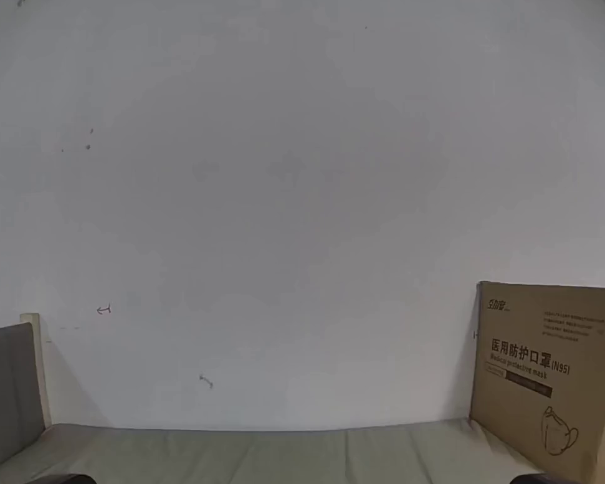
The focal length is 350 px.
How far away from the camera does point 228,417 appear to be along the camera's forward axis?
3.294 feet

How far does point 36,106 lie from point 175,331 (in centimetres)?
101.7

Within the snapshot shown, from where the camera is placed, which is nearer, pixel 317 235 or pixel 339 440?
pixel 339 440

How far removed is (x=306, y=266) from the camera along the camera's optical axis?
108.4 centimetres

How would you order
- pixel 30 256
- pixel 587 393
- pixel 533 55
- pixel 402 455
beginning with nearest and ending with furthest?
pixel 587 393 → pixel 402 455 → pixel 30 256 → pixel 533 55

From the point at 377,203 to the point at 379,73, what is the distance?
1.611 ft

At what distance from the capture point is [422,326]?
1.104m

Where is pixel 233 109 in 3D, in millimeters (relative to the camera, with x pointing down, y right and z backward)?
(-440, -222, -1116)

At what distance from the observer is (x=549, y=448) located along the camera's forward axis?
2.197 feet

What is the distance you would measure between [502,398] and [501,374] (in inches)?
3.10

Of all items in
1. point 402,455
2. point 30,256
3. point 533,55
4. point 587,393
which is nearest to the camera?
point 587,393

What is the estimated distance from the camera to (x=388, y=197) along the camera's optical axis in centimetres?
113.7

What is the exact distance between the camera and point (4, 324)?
0.949 m

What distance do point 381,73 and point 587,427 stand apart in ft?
4.087

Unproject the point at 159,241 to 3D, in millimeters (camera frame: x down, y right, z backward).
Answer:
(-14, -441, -1046)

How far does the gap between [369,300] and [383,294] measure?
0.168ft

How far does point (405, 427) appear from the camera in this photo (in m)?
1.017

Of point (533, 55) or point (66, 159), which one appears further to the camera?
point (533, 55)

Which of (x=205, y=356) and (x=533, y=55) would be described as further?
(x=533, y=55)

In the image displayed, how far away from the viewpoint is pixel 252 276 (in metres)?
1.064

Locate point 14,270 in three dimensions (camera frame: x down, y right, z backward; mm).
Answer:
(45, -1004, -978)

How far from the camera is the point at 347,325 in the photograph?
1.078 m

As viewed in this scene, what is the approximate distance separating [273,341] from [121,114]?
0.918 m
